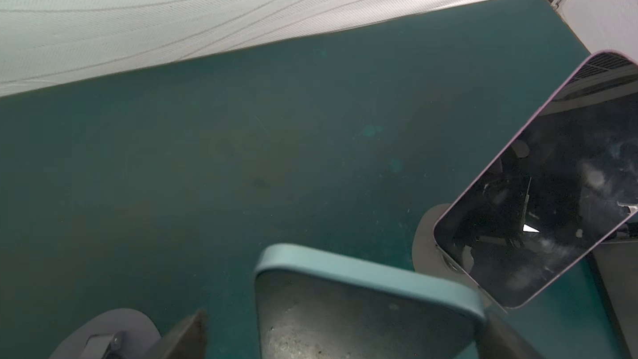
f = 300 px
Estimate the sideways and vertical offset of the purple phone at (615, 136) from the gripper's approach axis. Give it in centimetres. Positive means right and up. 15.1, 2.4
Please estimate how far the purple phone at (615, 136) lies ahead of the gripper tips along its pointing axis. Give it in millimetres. 88
